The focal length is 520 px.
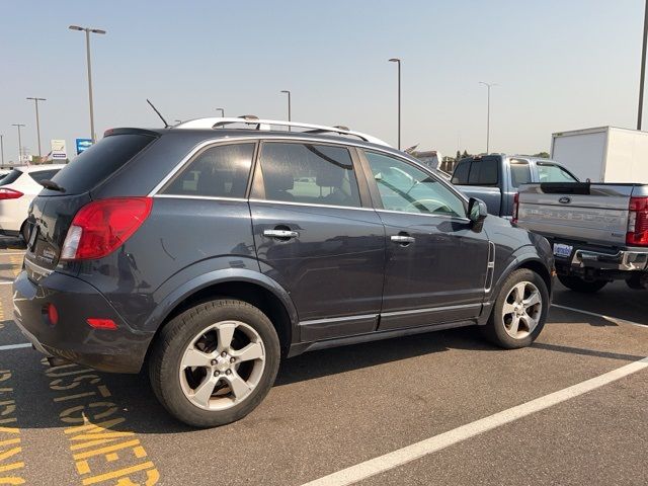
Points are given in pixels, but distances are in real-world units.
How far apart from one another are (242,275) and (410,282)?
1381 millimetres

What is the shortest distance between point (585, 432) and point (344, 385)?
1.58 m

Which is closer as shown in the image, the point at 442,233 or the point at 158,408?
the point at 158,408

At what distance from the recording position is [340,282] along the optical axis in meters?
3.48

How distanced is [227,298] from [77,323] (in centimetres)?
83

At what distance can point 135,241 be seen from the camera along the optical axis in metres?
2.78

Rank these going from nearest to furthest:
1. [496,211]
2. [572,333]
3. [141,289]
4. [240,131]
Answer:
1. [141,289]
2. [240,131]
3. [572,333]
4. [496,211]

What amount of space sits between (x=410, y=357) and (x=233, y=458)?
204 centimetres

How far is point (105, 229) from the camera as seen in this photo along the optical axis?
2.76 metres

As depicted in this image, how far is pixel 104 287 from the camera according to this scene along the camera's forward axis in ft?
9.01

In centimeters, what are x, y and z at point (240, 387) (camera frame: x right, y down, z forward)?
(-51, 88, 316)

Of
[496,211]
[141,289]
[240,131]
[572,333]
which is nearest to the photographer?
[141,289]

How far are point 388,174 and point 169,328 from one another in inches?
77.3

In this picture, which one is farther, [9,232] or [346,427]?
[9,232]

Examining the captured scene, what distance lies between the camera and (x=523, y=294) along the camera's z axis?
4.70 metres

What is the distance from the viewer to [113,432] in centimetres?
304

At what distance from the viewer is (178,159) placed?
3.05 metres

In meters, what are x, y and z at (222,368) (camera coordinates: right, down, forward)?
(-0.61, 0.74, 3.09)

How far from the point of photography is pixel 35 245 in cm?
323

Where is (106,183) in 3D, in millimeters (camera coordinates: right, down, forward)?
(-1213, -331, 2900)

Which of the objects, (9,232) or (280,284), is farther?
(9,232)

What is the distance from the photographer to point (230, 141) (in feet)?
10.6

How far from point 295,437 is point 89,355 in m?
1.24
